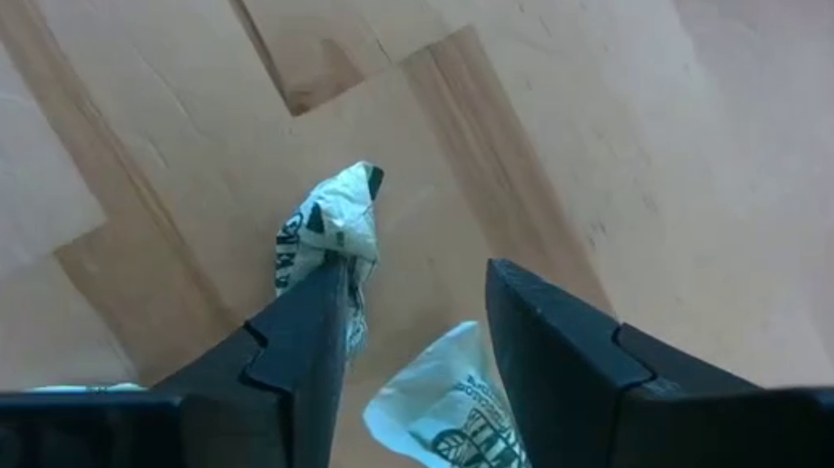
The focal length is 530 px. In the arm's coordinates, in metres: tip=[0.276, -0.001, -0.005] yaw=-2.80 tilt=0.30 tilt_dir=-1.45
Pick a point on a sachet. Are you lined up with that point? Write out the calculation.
Sachet: pixel (334, 233)
Where the gripper would land: (423, 280)
Error right in the image ≈ -0.020 m
Error up in the image ≈ 0.012 m
Image right, in the arm's axes = (cos(yaw), sin(yaw)) = (cos(-2.80), sin(-2.80)) = (-0.942, -0.335)
Image up, in the arm's axes = (-sin(yaw), cos(yaw)) = (0.335, -0.942)
Move = error right * image right + error up * image up = -0.020 * (-0.942, -0.335) + 0.012 * (0.335, -0.942) = (0.023, -0.005) m
Goal = tip + move = (0.276, -0.001) + (0.023, -0.005) = (0.299, -0.006) m
Distance to move = sqrt(0.023^2 + (-0.005)^2) = 0.024 m
Lined up (within 0.02 m)? 0.024 >= 0.02, so no
